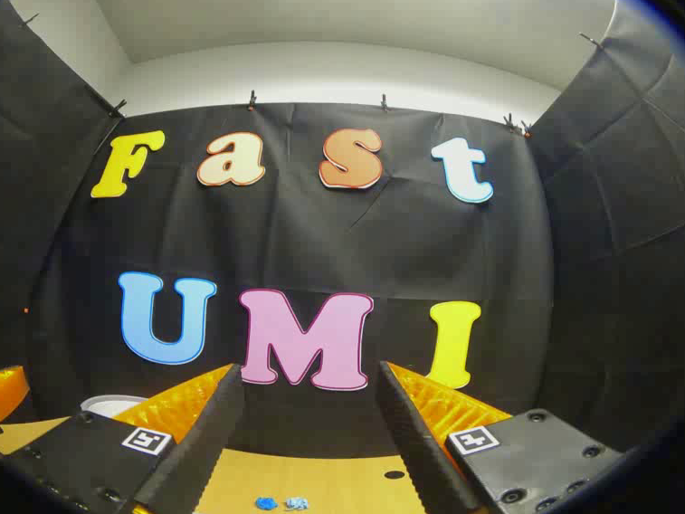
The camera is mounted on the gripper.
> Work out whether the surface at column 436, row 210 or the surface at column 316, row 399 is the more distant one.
the surface at column 436, row 210
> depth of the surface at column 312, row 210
around 72.4 cm
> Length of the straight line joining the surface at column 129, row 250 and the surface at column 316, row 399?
around 67.1 cm
